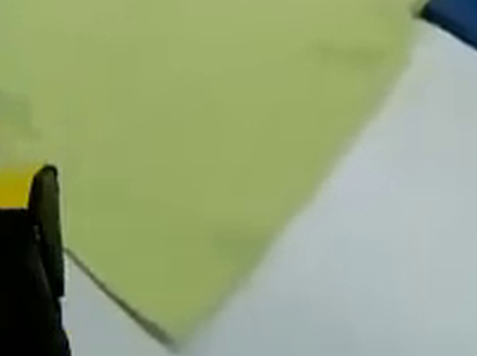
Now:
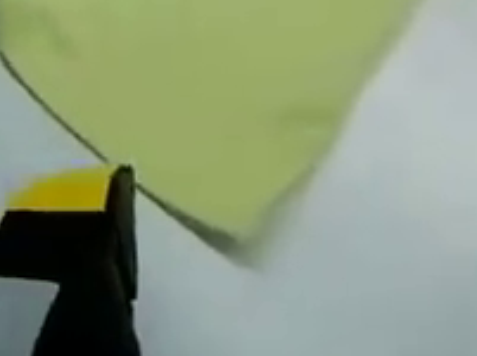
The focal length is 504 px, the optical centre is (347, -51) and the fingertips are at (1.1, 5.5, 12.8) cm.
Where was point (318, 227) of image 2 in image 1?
[241, 332]
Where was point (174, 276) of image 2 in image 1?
[117, 352]
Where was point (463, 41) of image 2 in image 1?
[388, 190]
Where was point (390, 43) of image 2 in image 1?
[317, 187]
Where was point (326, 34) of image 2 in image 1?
[265, 171]
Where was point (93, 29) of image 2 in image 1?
[61, 128]
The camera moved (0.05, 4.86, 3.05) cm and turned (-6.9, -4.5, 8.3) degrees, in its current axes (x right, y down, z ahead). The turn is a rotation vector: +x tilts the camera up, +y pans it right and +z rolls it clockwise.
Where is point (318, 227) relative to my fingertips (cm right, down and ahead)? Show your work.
Match in image 1: (241, 332)
Lens distortion: too large to triangulate
Depth by eye ≈ 14.8 cm
Right of the camera ≈ -1.0 cm
Down from the camera ≈ 9.2 cm
Offset = (right, down, depth) - fingertips = (-1.0, 9.2, 14.8) - (1.1, 5.5, 12.8) = (-2.1, 3.7, 2.0) cm
Would closing now pinch that exact spot? no
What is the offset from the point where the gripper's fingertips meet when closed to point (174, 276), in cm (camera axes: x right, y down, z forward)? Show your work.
Match in image 1: (117, 352)
Lens distortion: too large to triangulate
Depth by eye ≈ 13.8 cm
Right of the camera ≈ -5.9 cm
Down from the camera ≈ 11.2 cm
Offset = (right, down, depth) - fingertips = (-5.9, 11.2, 13.8) - (1.1, 5.5, 12.8) = (-7.0, 5.7, 1.0) cm
Would closing now pinch that exact spot? no
